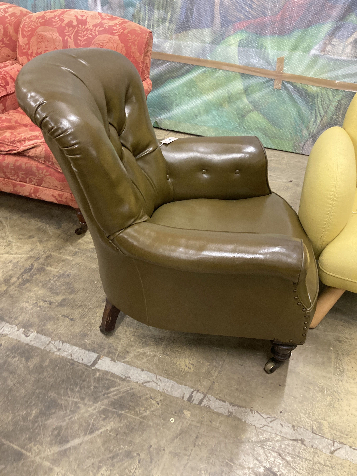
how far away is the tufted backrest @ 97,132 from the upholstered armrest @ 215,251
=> roughly 1.4 ft
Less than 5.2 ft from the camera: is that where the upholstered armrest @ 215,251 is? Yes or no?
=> yes
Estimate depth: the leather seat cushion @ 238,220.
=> roughly 4.9 ft
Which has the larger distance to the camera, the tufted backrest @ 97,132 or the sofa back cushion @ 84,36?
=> the sofa back cushion
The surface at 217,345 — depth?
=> roughly 5.1 ft
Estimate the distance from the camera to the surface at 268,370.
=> roughly 4.7 ft
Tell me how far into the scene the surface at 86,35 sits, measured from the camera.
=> roughly 7.1 ft
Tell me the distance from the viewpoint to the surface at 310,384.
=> roughly 4.7 ft
